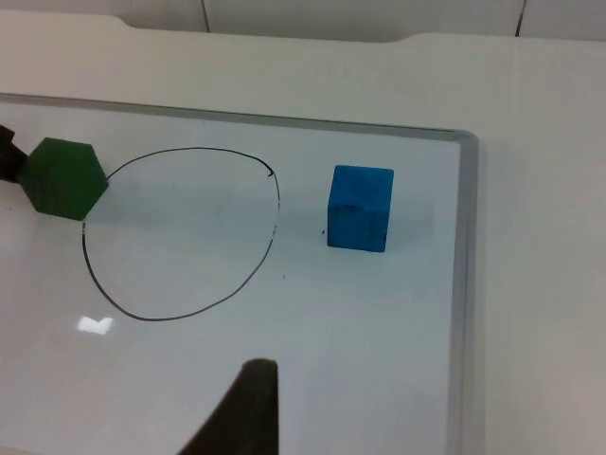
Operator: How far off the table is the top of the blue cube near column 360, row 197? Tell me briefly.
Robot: Its top is 5.7 cm up.
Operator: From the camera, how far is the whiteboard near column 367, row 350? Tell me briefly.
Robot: It's roughly 41.8 cm from the lens.
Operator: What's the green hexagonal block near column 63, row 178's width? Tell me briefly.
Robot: Looks like 6.7 cm.
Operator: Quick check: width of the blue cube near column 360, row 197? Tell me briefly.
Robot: The blue cube near column 360, row 197: about 4.7 cm.
